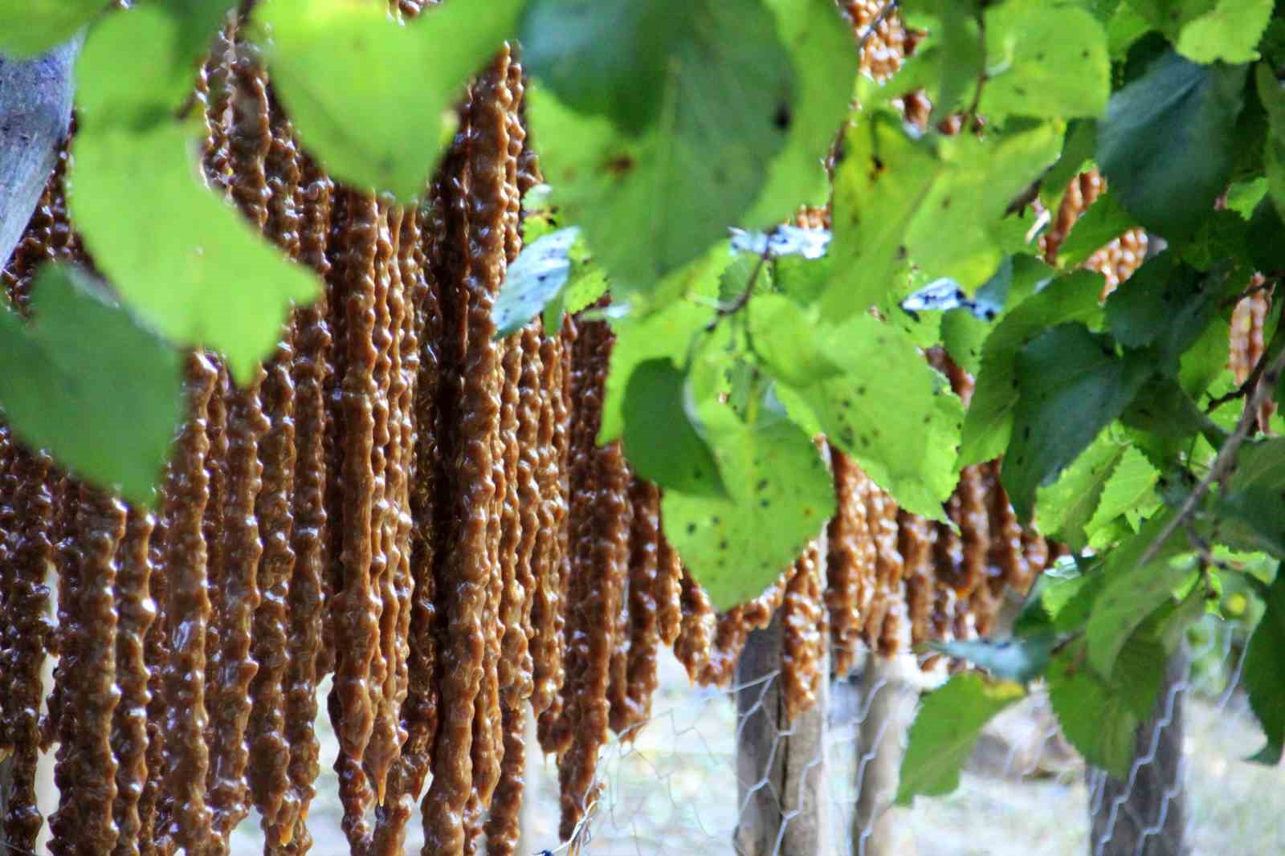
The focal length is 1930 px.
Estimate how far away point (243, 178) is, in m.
1.499
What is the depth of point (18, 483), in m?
1.528
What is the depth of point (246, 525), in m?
1.487
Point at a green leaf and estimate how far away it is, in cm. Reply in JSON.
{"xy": [181, 246], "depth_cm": 57.3}
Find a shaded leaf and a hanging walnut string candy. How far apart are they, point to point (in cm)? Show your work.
Shaded leaf: at (1171, 141), depth ≈ 85.6 cm
Hanging walnut string candy: at (308, 523), depth ≈ 156.3 cm
Difference across the image ≈ 54.4 cm
Depth difference = 156.3 - 85.6 = 70.7 cm
Total distance = √(difference across the image² + depth difference²) = √(54.4² + 70.7²) = 89.2 cm
